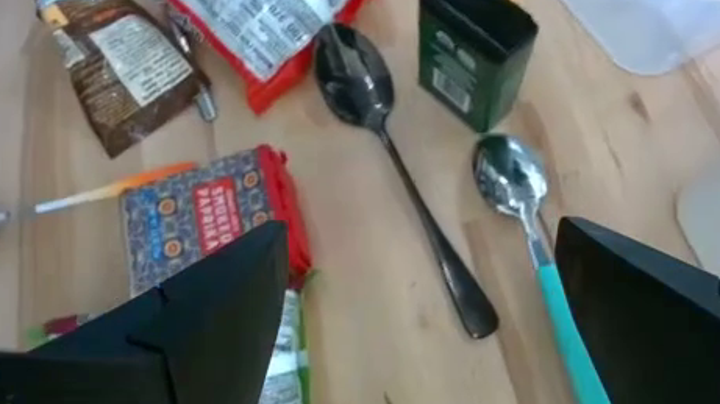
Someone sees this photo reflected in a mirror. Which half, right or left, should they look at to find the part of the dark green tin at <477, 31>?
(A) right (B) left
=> B
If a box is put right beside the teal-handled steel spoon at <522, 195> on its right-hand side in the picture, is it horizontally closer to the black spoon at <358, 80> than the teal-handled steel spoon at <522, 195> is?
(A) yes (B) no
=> B
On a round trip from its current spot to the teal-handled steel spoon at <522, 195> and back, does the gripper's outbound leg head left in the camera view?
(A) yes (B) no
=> B
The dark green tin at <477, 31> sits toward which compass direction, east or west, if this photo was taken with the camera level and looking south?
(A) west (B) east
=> A
